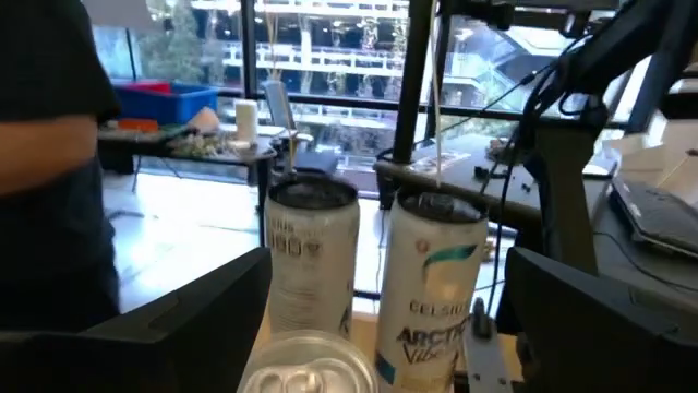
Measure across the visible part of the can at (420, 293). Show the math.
Actual size ≈ 5.3 cm
Endpoints: (382, 289), (470, 300)
Size in the image = √((470 - 382)² + (300 - 289)²) = 89 px
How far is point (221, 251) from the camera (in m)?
2.279
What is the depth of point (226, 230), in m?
2.528
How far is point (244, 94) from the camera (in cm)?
298.6
